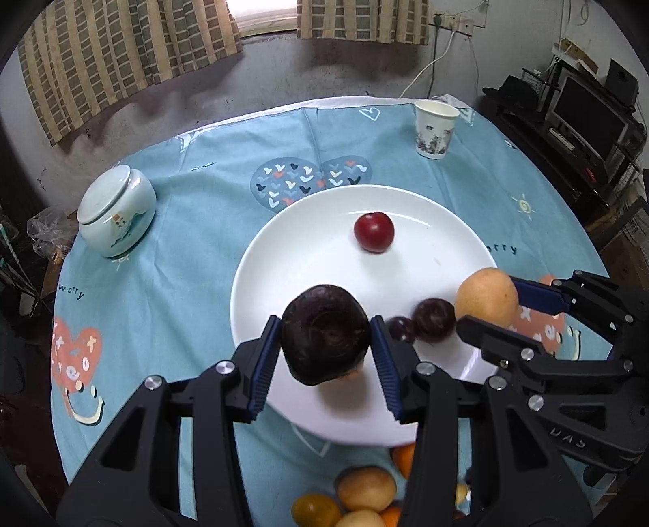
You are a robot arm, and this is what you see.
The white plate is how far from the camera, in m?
0.244 metres
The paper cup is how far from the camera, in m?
0.306 metres
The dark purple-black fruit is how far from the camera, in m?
0.107 metres
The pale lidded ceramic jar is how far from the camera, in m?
0.227 metres
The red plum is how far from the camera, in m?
0.233 metres
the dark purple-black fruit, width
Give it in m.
0.043 metres
